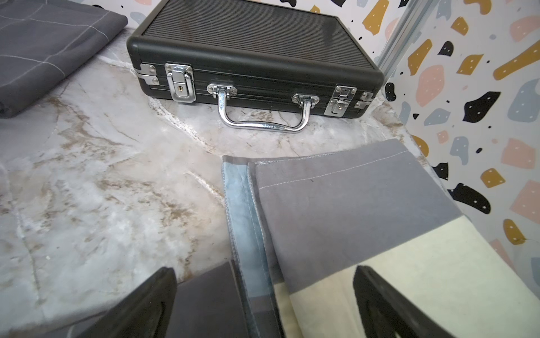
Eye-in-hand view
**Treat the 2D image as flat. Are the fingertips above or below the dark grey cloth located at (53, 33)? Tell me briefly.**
In the 2D image, the fingertips are below the dark grey cloth located at (53, 33).

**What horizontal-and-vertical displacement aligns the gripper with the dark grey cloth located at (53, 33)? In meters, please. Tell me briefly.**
Roughly 0.288 meters left and 0.125 meters up.

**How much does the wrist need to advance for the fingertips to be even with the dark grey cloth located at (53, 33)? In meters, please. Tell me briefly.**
Looks like 0.237 meters.

